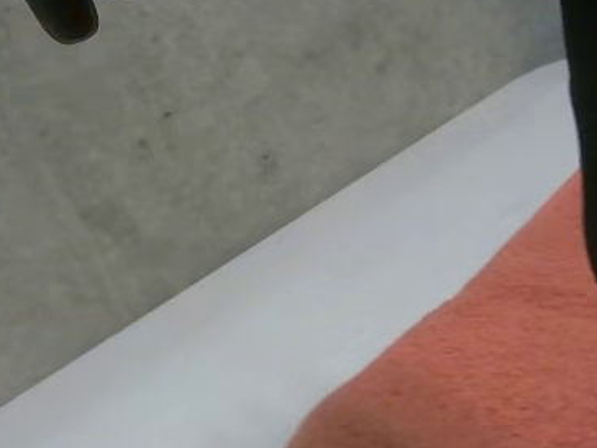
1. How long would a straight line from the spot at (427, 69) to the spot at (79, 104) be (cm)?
43.8
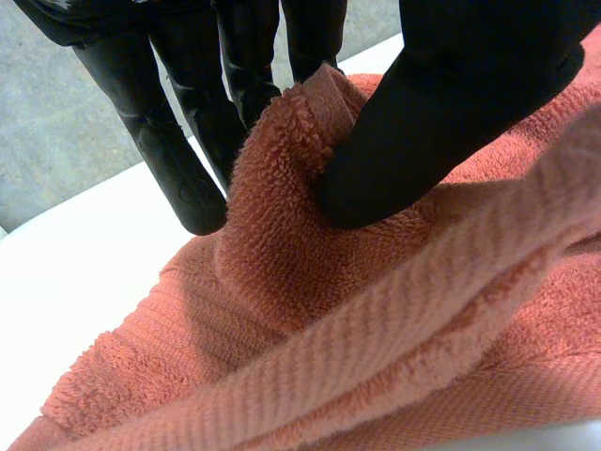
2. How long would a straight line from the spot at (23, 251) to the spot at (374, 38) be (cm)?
64.1
